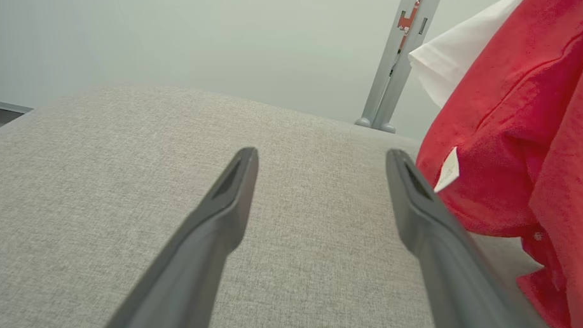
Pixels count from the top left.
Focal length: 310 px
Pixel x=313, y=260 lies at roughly 0.232 m from the camera.
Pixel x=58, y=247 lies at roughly 0.211 m from the camera.
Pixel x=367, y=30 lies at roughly 0.644 m from the camera.
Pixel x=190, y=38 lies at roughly 0.687 m from the camera.
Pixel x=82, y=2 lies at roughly 0.661 m from the camera.
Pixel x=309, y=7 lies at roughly 0.628 m from the camera.
